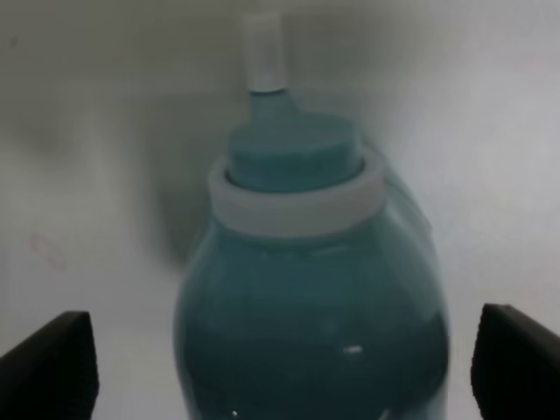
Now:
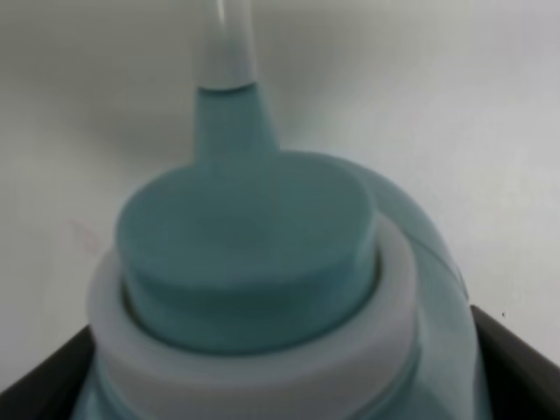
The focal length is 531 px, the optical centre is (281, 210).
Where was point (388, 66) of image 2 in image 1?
[398, 37]
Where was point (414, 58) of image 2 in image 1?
[430, 25]
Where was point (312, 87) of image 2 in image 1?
[305, 64]
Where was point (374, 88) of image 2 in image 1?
[380, 64]
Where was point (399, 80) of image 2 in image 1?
[412, 54]
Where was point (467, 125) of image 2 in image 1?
[495, 108]
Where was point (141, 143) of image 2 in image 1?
[101, 134]
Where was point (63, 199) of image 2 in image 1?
[14, 200]
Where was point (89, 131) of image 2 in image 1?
[38, 121]
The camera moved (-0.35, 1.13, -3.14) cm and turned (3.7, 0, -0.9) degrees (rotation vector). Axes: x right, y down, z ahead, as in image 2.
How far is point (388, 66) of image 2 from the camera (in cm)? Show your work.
Match in image 1: (398, 37)
Lens distortion: small
Without the rotation = (398, 37) rotated by (-3.7, 0, 0.9) degrees = (398, 76)
Shift in x = 398 - 388 = 10 px
Pixels from centre = 398 - 281 = 117 px
Depth = (focal length * move right - pixels from centre * move ahead) / shift = (531 * (-0.35) - 117 * (-3.14)) / 10 = (-185.85 - (-367.38)) / 10 = 181.53 / 10 = 18.2 cm
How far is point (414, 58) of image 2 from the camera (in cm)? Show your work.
Match in image 1: (430, 25)
Lens distortion: small
Without the rotation = (430, 25) rotated by (-3.7, 0, 0.9) degrees = (430, 65)
Shift in x = 430 - 414 = 16 px
Pixels from centre = 430 - 281 = 149 px
Depth = (focal length * move right - pixels from centre * move ahead) / shift = (531 * (-0.35) - 149 * (-3.14)) / 16 = (-185.85 - (-467.86)) / 16 = 282.01 / 16 = 17.6 cm
